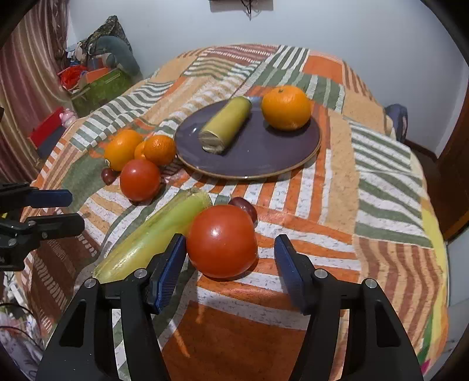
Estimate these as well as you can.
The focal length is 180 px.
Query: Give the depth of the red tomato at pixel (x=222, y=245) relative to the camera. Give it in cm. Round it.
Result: 10 centimetres
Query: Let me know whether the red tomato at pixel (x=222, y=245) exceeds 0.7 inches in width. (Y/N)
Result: Y
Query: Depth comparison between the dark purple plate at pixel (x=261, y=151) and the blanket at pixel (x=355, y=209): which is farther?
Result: The dark purple plate
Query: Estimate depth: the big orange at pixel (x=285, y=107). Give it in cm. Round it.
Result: 19 centimetres
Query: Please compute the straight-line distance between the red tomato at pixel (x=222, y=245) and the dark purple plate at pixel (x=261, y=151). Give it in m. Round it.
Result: 0.14 metres
